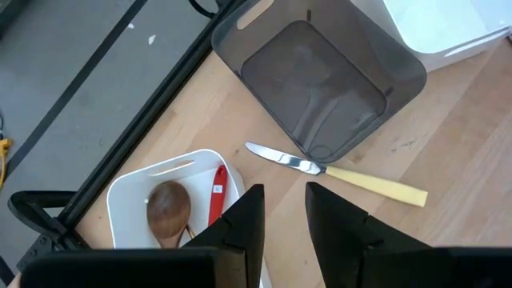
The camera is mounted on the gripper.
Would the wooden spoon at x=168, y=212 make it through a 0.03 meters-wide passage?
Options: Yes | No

No

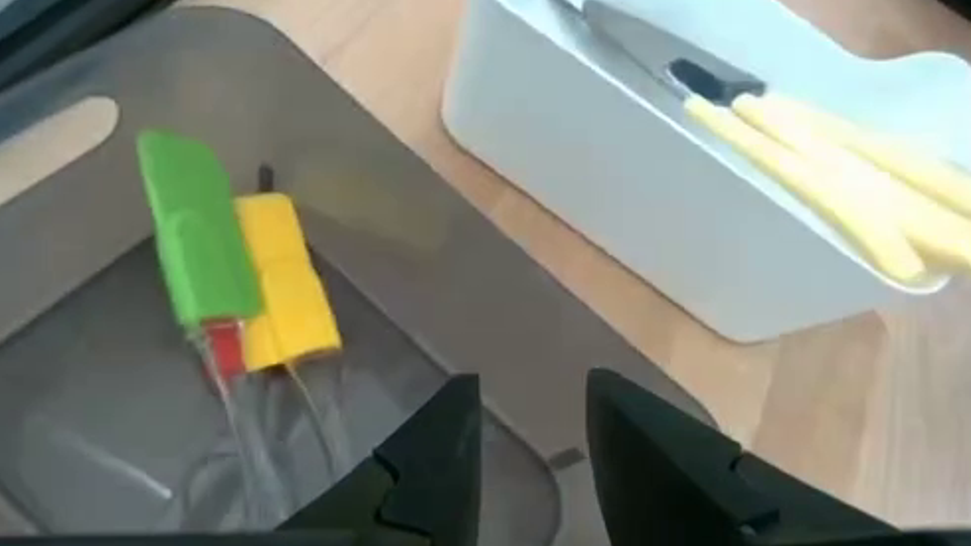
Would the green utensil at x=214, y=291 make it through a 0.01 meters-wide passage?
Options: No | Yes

No

